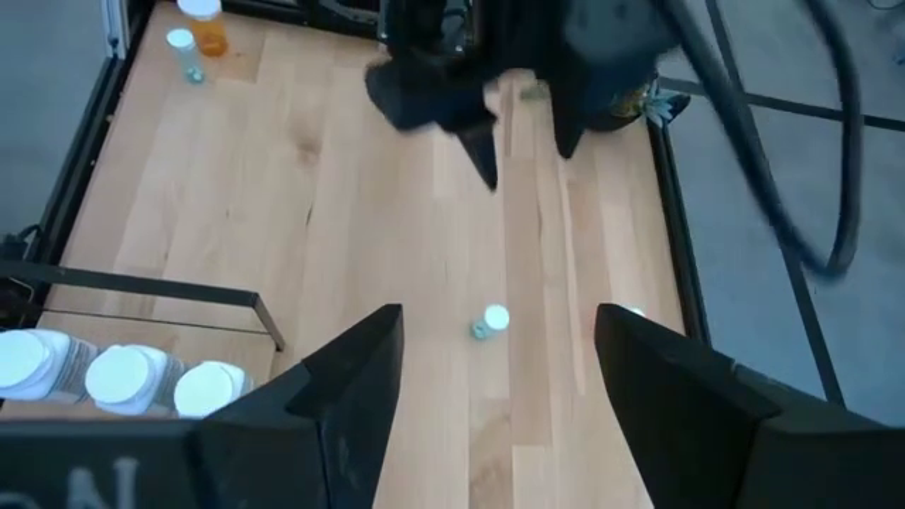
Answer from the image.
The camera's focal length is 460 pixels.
Operator: how far left or right do the fingers have to go to be in line with the white-capped bottle near <45, 358>
A. 29.5 centimetres left
B. 29.5 centimetres right
Robot: A
Operator: vertical offset of the white-capped bottle near <45, 358> from the tool axis in the end effector's frame?
A. 12.7 centimetres up
B. 12.7 centimetres down
Robot: B
Operator: How far ahead along the tool axis is the white-capped bottle near <45, 358> from the TCP?
A. 17.7 centimetres
B. 29.9 centimetres
C. 85.8 centimetres
D. 50.7 centimetres
Robot: A
